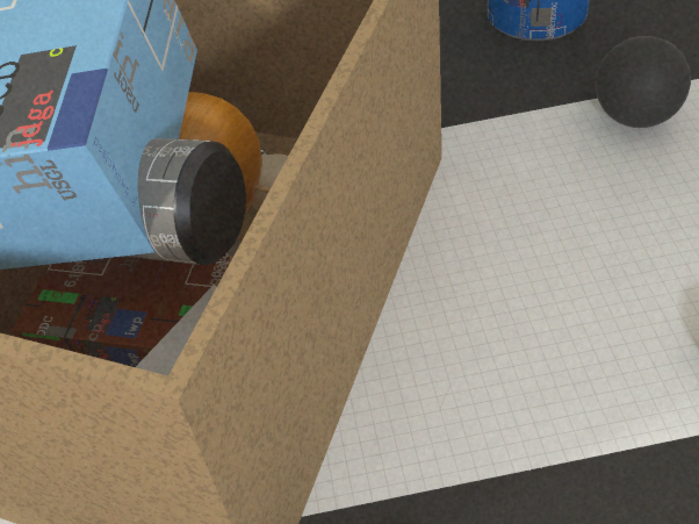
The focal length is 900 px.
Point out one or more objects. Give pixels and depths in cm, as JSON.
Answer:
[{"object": "box", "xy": [58, 107], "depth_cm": 34.4}, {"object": "ball", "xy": [642, 81], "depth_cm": 54.4}]

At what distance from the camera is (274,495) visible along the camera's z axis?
0.39 metres

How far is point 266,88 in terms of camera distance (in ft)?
1.90

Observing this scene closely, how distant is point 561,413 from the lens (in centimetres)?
45.5

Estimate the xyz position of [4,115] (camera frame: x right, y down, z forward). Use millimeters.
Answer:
(-134, -57, 349)

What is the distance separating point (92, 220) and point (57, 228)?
1.7 cm

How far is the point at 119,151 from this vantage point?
0.35 meters

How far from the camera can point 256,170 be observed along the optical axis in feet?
1.49

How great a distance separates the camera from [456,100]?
0.62 metres

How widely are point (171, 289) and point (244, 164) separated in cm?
7.1

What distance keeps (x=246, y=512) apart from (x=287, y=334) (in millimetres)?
72

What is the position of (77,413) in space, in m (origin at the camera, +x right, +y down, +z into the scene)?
(-0.094, 0.052, 0.311)

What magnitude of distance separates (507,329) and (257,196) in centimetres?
16.5

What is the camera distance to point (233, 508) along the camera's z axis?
34.1 cm

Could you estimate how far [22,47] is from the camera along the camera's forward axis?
374 mm
